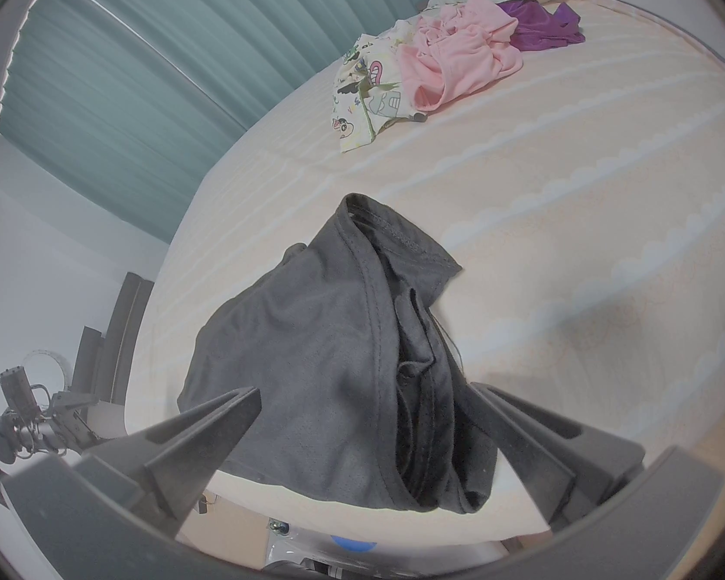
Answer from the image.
Operator: Estimate how far from the lens the point at (505, 291) is. Measure in meters.
Robot: Roughly 0.124 metres from the viewpoint.
Operator: Estimate how far from the lens the point at (218, 427) is. Measure in meters.
Robot: Roughly 0.061 metres from the viewpoint.
Operator: Estimate how far from the lens the point at (373, 78) is. Measure in meters.
Robot: Roughly 0.234 metres from the viewpoint.
Operator: Estimate how far from the lens the point at (546, 388) is. Measure in meters.
Robot: Roughly 0.093 metres from the viewpoint.
